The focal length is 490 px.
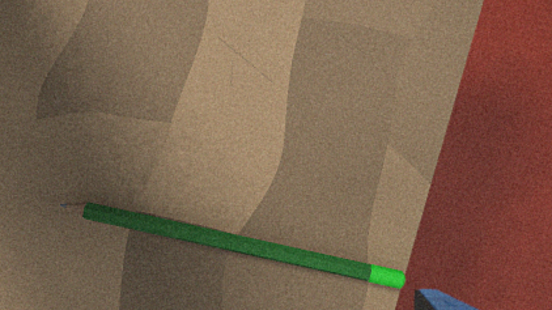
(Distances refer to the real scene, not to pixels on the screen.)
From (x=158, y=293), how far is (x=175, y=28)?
113 millimetres

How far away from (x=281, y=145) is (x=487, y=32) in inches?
30.59

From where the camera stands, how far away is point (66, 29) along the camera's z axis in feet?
0.629

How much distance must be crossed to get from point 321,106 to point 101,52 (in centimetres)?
9.3

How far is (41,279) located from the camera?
0.204 m

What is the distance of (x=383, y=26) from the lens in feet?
0.657

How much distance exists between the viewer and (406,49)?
0.663ft

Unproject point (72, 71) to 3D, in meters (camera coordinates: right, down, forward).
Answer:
(-0.084, -0.035, 0.194)

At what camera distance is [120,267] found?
0.206 meters

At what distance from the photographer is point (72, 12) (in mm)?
191

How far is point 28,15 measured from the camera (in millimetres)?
190

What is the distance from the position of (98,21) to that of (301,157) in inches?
3.96

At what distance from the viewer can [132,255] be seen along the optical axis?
0.206m

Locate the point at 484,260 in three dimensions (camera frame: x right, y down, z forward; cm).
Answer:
(37.2, 19.0, 91.6)
